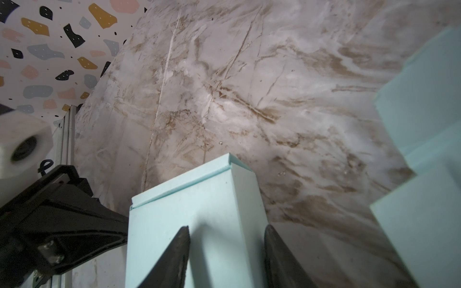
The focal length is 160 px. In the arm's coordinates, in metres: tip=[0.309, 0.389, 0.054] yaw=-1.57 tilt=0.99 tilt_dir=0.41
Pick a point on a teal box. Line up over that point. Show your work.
Teal box: pixel (210, 199)
Where the gripper would land: (225, 234)
Gap right in the image ≈ -0.006 m
Gap up in the image ≈ 0.018 m
Image right, in the arm's axes = (cos(yaw), sin(yaw)) = (cos(-1.57), sin(-1.57)) = (0.001, -1.000)
Image up, in the arm's axes = (-sin(yaw), cos(yaw)) = (1.000, 0.001)
Move = gap right · image right + gap up · image up = -0.006 · (0.001, -1.000) + 0.018 · (1.000, 0.001) = (0.018, 0.006) m
New position = tip + move = (0.309, 0.389) + (0.018, 0.006) = (0.327, 0.395) m
Distance to move = √(0.018² + 0.006²) = 0.019 m
Lined up to begin with (within 0.02 m)? 0.019 < 0.02, so yes
